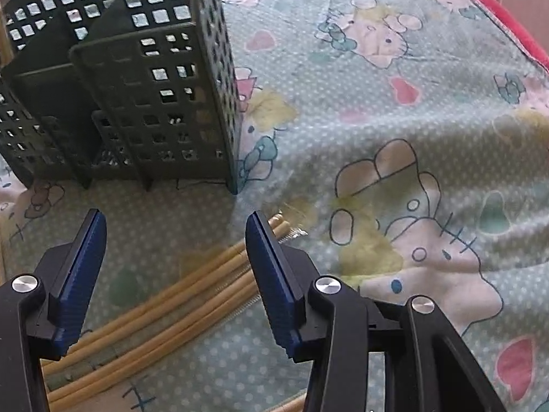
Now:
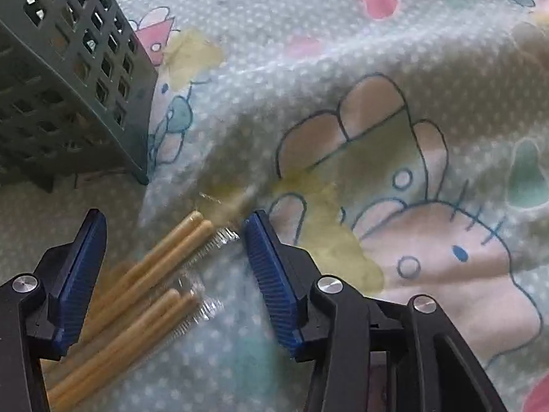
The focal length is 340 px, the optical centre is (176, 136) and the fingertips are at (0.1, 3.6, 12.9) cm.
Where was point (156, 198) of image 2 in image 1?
[251, 203]
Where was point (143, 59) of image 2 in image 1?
[238, 105]
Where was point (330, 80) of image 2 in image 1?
[371, 140]
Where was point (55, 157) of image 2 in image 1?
[171, 162]
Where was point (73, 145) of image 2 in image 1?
[190, 155]
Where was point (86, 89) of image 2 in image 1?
[225, 117]
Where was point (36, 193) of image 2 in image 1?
[136, 190]
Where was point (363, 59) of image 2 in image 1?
[393, 129]
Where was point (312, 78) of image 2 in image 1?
[360, 137]
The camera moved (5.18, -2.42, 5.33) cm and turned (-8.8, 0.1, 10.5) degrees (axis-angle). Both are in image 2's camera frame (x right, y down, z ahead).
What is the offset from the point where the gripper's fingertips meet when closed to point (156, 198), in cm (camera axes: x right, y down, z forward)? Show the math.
Same point in image 1: (251, 203)
Lens distortion: small
Corrected for the turn = (251, 203) rotated by (8.8, -0.1, -10.5) degrees = (255, 136)
Shift in x = 255 - 156 = 99 px
Pixels from centre = 255 - 176 = 79 px
Depth = (focal length * move right - pixels from centre * move ahead) / shift = (340 * 5.18 - 79 * 5.33) / 99 = (1761.2 - 421.07) / 99 = 1340.13 / 99 = 13.5 cm
Right of the camera = (x - centre x) * depth / focal length = (156 - 176) * 13.5 / 340 = -0.8 cm
Down from the camera = (y - centre y) * depth / focal length = (198 - 136) * 13.5 / 340 = 2.5 cm
Offset = (right, down, depth) - fingertips = (-0.8, 2.5, 13.5) - (0.1, 3.6, 12.9) = (-0.9, -1.1, 0.6) cm
Would the fingertips close on that exact spot? maybe
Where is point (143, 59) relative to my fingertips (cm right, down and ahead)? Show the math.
Same point in image 1: (238, 105)
Lens distortion: small
Corrected for the turn = (238, 105) rotated by (8.8, -0.1, -10.5) degrees = (227, 40)
Shift in x = 227 - 143 = 84 px
Pixels from centre = 227 - 176 = 51 px
Depth = (focal length * move right - pixels from centre * move ahead) / shift = (340 * 5.18 - 51 * 5.33) / 84 = (1761.2 - 271.83) / 84 = 1489.37 / 84 = 17.7 cm
Right of the camera = (x - centre x) * depth / focal length = (143 - 176) * 17.7 / 340 = -1.7 cm
Down from the camera = (y - centre y) * depth / focal length = (59 - 136) * 17.7 / 340 = -4.0 cm
Offset = (right, down, depth) - fingertips = (-1.7, -4.0, 17.7) - (0.1, 3.6, 12.9) = (-1.8, -7.6, 4.8) cm
Would the fingertips close on that exact spot? no
